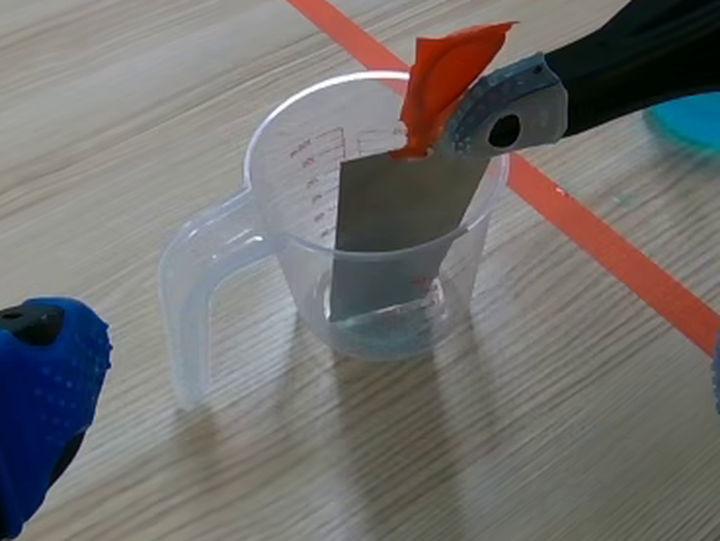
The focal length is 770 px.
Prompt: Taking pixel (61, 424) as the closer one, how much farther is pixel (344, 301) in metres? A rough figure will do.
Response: ~0.19 m

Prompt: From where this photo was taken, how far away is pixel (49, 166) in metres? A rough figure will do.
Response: ~0.41 m

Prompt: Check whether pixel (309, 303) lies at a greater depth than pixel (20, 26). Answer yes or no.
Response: no

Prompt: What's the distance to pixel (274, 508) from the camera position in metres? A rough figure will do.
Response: ~0.29 m

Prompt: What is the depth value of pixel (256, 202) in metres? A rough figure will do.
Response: ~0.27 m

